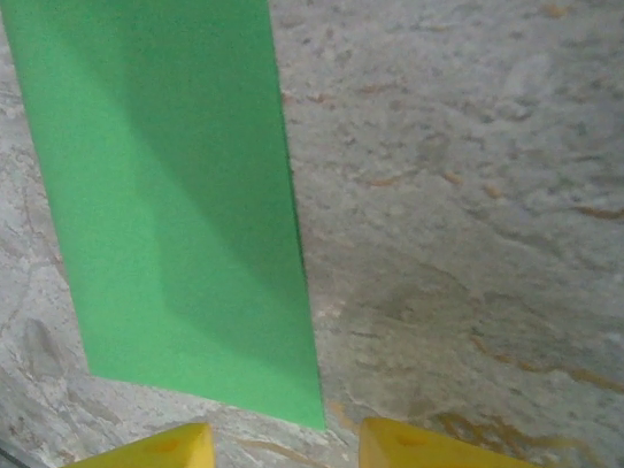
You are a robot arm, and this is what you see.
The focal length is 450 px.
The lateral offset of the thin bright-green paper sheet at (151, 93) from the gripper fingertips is 3.4 cm left.
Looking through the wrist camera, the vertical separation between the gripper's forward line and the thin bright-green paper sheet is 6.4 cm up.
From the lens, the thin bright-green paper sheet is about 11.3 cm away.
